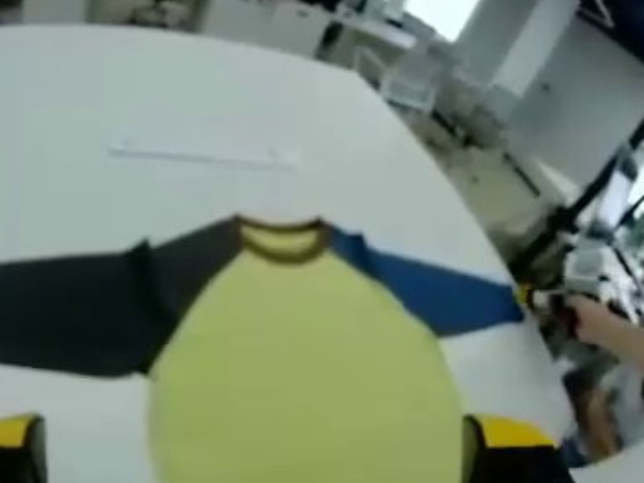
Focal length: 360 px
**Question:** How far is the spot at (466,77) from me, looking through this camera? Roughly is fine.
**Answer:** Around 3.2 m.

**Question:** From this vantage point, how far off is the spot at (447,9)? Roughly is fine.
**Answer:** Around 4.8 m.

**Question:** Is the spot at (286,16) or is the spot at (466,175) the farther one from the camera?
**Answer:** The spot at (466,175).

**Question:** Depth of the spot at (278,302) from the viewer? Roughly is fine.
**Answer:** Around 0.4 m.

**Question:** How far away from the viewer does the spot at (184,283) sit? Roughly is fine.
**Answer:** Around 0.3 m.

**Question:** Where along the depth axis is the spot at (365,232), counting from the camera? Roughly is fine.
**Answer:** Around 0.6 m.

**Question:** Estimate how far the spot at (365,232) lies from the spot at (466,77) in the physical scene. Roughly is fine.
**Answer:** Around 3.4 m.

